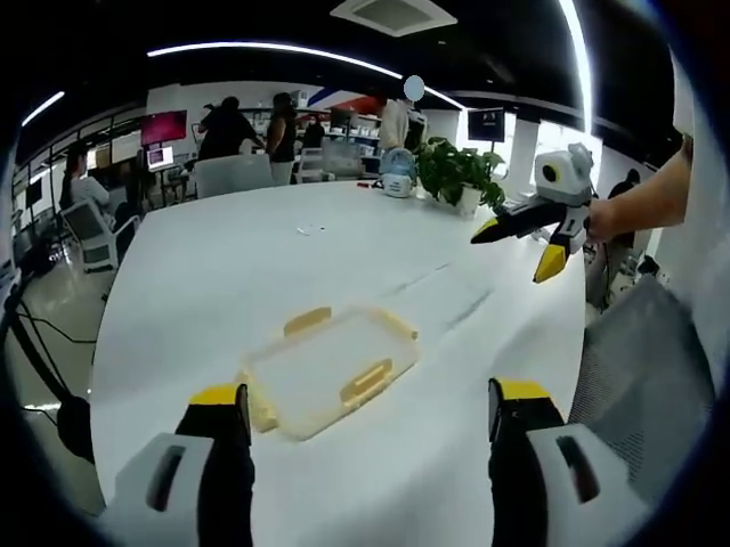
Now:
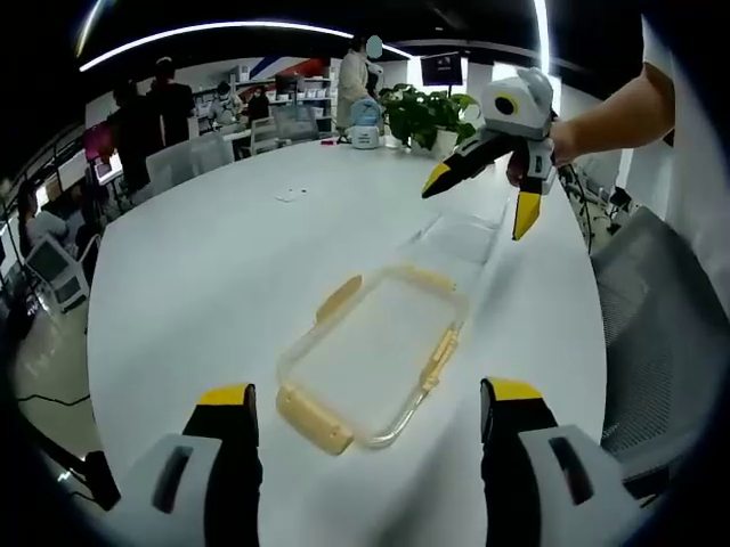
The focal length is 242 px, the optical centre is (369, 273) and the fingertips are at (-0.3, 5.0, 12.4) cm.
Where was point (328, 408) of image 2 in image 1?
[269, 399]
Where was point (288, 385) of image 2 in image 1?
[245, 372]
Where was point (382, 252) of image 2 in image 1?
[367, 293]
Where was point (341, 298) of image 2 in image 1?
[308, 321]
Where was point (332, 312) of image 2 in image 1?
[298, 331]
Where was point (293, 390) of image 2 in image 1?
[248, 378]
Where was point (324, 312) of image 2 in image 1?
[290, 329]
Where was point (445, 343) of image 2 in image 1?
[373, 375]
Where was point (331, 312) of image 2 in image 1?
[297, 330]
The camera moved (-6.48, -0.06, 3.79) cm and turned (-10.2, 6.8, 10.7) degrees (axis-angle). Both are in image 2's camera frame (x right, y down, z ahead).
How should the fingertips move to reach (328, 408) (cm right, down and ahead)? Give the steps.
Same point in image 1: (269, 399)
Lens distortion: too large to triangulate
Depth ≈ 15.7 cm
Right of the camera ≈ -3.1 cm
Down from the camera ≈ 10.0 cm
Offset = (right, down, depth) - fingertips = (-3.1, 10.0, 15.7) - (-0.3, 5.0, 12.4) = (-2.8, 5.0, 3.3) cm
If I closed now, would that point be between the fingertips? no
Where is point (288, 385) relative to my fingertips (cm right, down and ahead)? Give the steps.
Same point in image 1: (245, 372)
Lens distortion: too large to triangulate
Depth ≈ 15.4 cm
Right of the camera ≈ -5.9 cm
Down from the camera ≈ 8.1 cm
Offset = (right, down, depth) - fingertips = (-5.9, 8.1, 15.4) - (-0.3, 5.0, 12.4) = (-5.6, 3.1, 3.0) cm
If I closed now, would that point be between the fingertips? no
